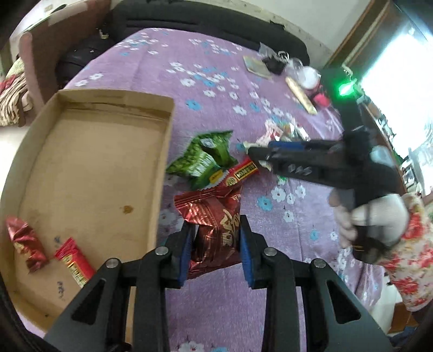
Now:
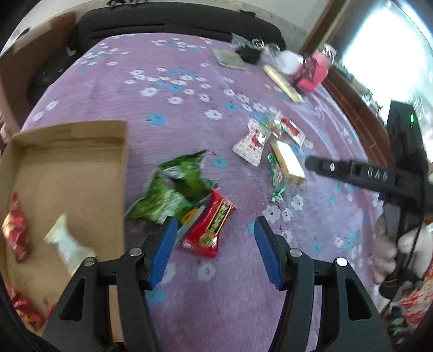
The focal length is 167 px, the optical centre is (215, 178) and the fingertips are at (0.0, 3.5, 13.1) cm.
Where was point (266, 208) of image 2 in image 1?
[274, 189]
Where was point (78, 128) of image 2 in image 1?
[131, 96]
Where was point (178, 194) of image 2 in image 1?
[210, 156]
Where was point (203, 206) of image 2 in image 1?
[227, 171]
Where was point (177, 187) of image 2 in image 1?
[209, 153]
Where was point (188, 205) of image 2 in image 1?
[216, 165]
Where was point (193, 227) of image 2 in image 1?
[218, 187]
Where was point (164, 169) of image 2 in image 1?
[200, 139]
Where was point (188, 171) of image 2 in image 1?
[219, 143]
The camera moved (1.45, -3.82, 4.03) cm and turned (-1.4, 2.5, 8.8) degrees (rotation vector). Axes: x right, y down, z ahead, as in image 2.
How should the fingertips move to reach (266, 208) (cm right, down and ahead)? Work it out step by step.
In image 1: (274, 189)
Lens distortion: small
With the camera's turn undone = (274, 189) rotated by (1.4, -2.5, -8.8) degrees = (267, 176)
Shift in y = 176 − 208 = -32 px
Pixels from centre = 176 − 178 = -2 px
Depth = (focal length × move down − pixels from centre × move ahead) / shift = (167 × (-3.82) − (-2) × 4.03) / (-32) = (-637.94 − (-8.06)) / (-32) = -629.88 / (-32) = 19.7 cm
Right of the camera ≈ 6.3 cm
Down from the camera ≈ 3.6 cm
Offset = (right, down, depth) − fingertips = (6.3, 3.6, 19.7) − (0.0, 3.5, 13.1) = (6.3, 0.1, 6.6) cm
If I closed now, would that point be between the fingertips? no
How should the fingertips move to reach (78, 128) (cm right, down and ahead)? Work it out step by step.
In image 1: (131, 96)
Lens distortion: too large to triangulate
Depth by eye ≈ 13.2 cm
Right of the camera ≈ -15.1 cm
Down from the camera ≈ -5.6 cm
Offset = (right, down, depth) − fingertips = (-15.1, -5.6, 13.2) − (0.0, 3.5, 13.1) = (-15.1, -9.1, 0.1) cm
If I closed now, would that point be between the fingertips? no
